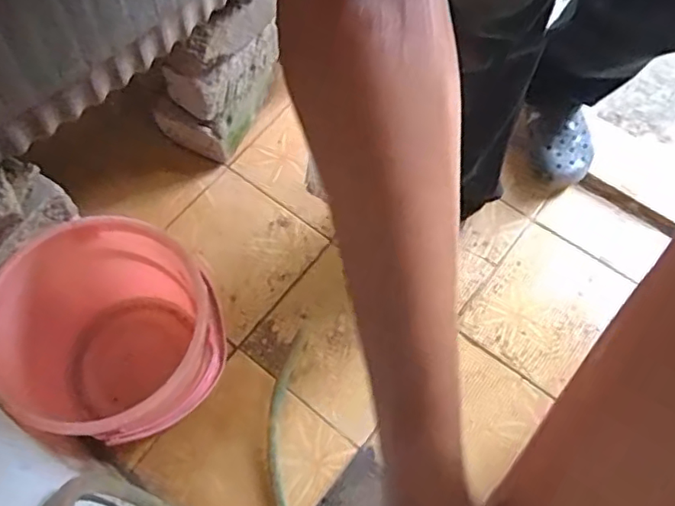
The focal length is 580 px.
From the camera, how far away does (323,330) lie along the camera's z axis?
94.9 cm

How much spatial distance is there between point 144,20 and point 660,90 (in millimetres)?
1112

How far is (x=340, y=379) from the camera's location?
918 millimetres

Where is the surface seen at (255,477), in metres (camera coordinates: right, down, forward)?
(-0.122, 0.331, 0.848)

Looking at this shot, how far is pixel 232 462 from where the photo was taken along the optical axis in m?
0.860

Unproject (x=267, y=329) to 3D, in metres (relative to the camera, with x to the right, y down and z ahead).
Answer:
(-0.116, 0.125, 0.947)

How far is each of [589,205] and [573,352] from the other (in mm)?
265

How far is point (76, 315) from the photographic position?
2.801 feet

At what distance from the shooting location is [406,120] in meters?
0.291

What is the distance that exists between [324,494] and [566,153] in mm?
677

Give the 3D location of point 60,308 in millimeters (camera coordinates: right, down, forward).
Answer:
(-408, 82, 828)

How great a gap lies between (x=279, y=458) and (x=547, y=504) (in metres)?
0.633

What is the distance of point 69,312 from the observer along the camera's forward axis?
842 mm

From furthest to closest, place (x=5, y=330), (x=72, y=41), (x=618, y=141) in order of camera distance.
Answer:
(x=618, y=141)
(x=5, y=330)
(x=72, y=41)

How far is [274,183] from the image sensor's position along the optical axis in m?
1.059

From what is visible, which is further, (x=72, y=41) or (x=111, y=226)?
(x=111, y=226)

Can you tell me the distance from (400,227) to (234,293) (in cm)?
71.5

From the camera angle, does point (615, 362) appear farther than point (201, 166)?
No

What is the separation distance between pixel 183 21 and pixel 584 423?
0.671 meters

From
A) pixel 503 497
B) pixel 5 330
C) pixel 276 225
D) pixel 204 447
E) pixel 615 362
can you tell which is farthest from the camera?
pixel 276 225

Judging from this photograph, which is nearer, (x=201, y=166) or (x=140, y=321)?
(x=140, y=321)

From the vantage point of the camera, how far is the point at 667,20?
2.194ft

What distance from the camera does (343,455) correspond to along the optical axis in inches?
34.32
